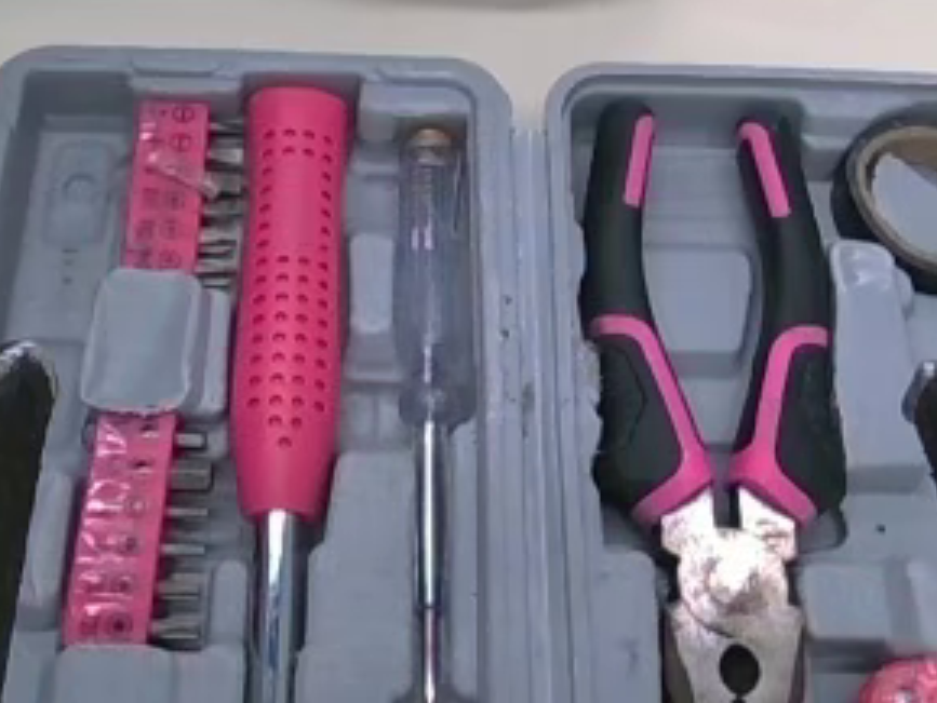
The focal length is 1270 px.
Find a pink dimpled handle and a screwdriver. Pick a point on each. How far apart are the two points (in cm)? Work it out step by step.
Pink dimpled handle: at (286, 325), depth ≈ 25.6 cm
Screwdriver: at (432, 286), depth ≈ 26.7 cm
Offset across the image ≈ 3.1 cm
Depth offset = 26.7 - 25.6 = 1.1 cm
Distance = √(offset across the image² + depth offset²) = √(3.1² + 1.1²) = 3.3 cm
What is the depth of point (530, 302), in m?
0.259
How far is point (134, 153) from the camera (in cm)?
27.8
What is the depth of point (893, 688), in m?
0.224
